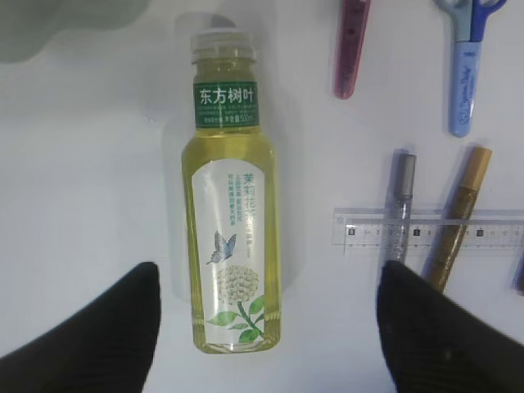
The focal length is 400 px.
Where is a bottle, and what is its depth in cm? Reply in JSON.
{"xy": [228, 160], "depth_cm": 23.7}
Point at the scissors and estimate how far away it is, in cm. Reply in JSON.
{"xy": [470, 14], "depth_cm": 28.8}
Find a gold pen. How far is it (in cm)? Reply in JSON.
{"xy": [463, 204], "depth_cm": 30.9}
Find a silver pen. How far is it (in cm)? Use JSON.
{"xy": [397, 231], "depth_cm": 30.9}
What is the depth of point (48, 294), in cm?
30.4
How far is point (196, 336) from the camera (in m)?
0.266
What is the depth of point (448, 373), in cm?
8.0
